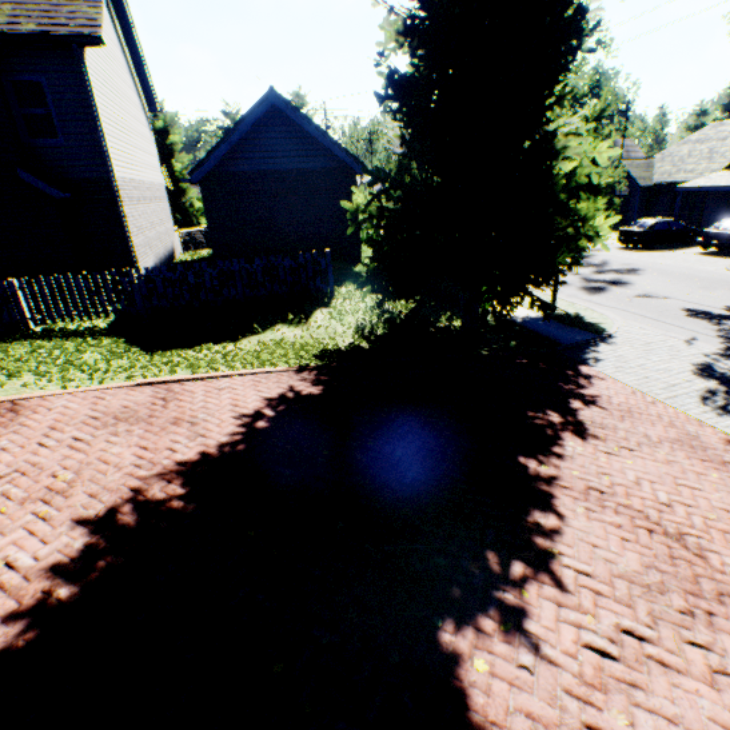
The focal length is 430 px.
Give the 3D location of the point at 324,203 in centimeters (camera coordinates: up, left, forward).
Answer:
(566, 138, 1501)

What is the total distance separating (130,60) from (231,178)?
10.1m

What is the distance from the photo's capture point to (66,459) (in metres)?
6.00

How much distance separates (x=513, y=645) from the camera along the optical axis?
3.59 m

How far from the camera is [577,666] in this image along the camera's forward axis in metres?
3.43

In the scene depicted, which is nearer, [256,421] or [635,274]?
[256,421]

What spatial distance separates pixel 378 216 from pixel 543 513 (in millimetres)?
8182

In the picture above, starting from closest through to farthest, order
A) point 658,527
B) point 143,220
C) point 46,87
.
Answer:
1. point 658,527
2. point 46,87
3. point 143,220

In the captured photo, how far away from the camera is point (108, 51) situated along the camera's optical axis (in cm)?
1499

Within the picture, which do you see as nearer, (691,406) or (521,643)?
(521,643)

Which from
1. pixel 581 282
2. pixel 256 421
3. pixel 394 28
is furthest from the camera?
pixel 581 282

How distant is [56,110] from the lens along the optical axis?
12249mm

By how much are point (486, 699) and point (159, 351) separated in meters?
9.60

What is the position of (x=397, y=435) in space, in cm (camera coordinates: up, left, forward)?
(-113, -52, 681)

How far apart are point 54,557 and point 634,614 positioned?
568cm

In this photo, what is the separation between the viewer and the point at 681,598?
4091 millimetres

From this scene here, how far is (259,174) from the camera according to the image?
1414 cm

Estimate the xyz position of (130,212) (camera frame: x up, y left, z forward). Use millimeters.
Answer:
(4952, 7615, 14130)

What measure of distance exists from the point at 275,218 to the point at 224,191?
5.77ft

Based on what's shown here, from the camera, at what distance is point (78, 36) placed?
38.2 feet

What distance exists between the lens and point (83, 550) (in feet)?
14.7

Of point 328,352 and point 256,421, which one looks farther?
point 328,352

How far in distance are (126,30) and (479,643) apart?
23.9 metres
